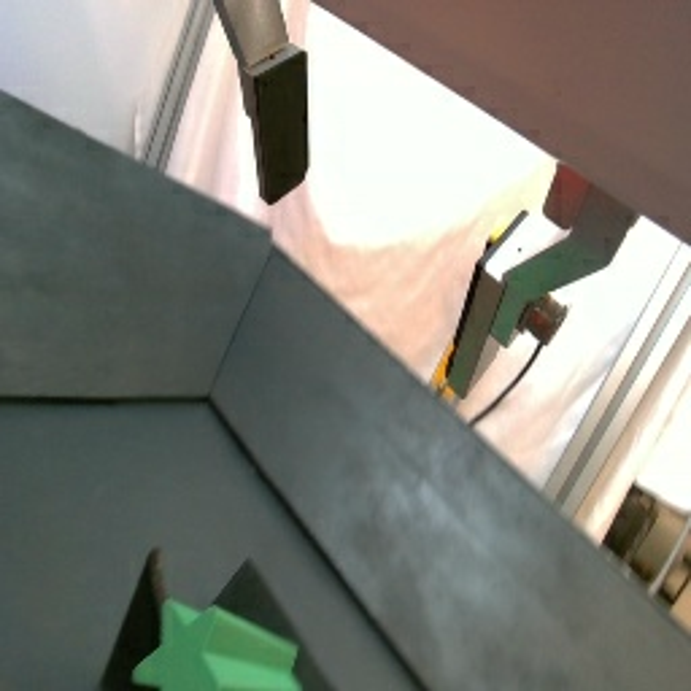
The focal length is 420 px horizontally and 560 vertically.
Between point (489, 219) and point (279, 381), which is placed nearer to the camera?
point (279, 381)

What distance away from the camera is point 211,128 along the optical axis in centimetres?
91.3

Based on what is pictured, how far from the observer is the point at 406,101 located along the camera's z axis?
2.188 ft

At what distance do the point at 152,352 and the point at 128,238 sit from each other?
9.6cm

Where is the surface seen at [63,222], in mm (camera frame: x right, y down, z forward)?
(-263, -91, 402)

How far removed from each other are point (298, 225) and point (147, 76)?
0.490 m

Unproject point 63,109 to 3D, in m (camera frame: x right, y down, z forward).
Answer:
(-0.547, -0.359, 0.836)

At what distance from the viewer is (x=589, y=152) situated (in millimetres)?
63

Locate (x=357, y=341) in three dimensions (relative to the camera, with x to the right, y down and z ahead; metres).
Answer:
(0.027, -0.007, 0.569)

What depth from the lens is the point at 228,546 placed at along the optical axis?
377 mm

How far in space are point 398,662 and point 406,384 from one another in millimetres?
236

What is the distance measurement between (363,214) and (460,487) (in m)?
0.359

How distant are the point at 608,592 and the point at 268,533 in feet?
1.099

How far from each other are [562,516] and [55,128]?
59.2 centimetres

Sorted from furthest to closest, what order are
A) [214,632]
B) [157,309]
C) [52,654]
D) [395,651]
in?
[157,309]
[395,651]
[52,654]
[214,632]

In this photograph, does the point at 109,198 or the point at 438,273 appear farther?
the point at 438,273

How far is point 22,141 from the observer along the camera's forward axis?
1.249 feet

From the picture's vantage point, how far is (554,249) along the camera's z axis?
0.093 metres

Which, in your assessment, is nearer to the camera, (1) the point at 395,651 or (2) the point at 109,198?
(1) the point at 395,651

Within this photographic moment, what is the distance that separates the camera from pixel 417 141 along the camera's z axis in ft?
2.130

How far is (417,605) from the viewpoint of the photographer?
1.328 ft

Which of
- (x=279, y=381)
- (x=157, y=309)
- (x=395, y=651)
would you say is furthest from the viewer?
(x=279, y=381)

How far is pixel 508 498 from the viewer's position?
0.456m
